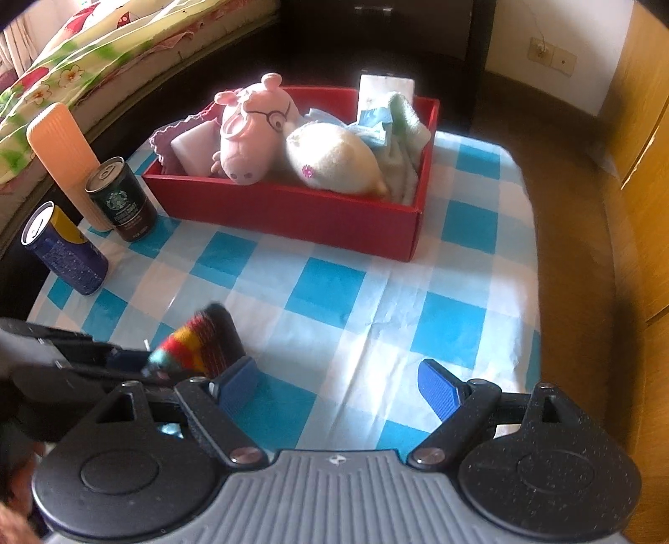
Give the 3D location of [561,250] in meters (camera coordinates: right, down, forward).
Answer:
(0.511, -0.091, 0.571)

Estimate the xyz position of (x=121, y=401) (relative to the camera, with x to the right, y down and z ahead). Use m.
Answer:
(-0.061, 0.031, 0.069)

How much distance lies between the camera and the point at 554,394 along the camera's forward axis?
73 millimetres

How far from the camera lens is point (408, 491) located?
0.05m

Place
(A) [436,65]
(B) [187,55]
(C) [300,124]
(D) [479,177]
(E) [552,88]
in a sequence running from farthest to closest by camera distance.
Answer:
(E) [552,88] → (A) [436,65] → (B) [187,55] → (D) [479,177] → (C) [300,124]

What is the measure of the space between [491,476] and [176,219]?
370 millimetres

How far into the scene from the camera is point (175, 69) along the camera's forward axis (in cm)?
44.5

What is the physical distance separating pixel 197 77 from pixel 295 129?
514 mm

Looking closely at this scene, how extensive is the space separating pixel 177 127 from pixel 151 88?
0.998ft

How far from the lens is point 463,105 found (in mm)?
641

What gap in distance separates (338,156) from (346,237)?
84 mm

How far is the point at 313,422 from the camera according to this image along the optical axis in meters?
0.22

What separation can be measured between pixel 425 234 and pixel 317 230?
10.2cm

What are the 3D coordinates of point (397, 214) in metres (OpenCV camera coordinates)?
(0.044, -0.055, 0.220)

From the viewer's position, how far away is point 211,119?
12.30 inches

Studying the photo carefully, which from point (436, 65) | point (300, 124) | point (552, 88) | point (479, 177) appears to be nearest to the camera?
point (300, 124)

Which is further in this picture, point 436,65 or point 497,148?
point 436,65

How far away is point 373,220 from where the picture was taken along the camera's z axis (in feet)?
0.77

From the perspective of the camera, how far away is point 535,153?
728mm

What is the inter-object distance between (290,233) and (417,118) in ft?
0.52

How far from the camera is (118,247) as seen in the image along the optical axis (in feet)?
1.02

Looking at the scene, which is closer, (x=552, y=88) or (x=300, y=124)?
(x=300, y=124)
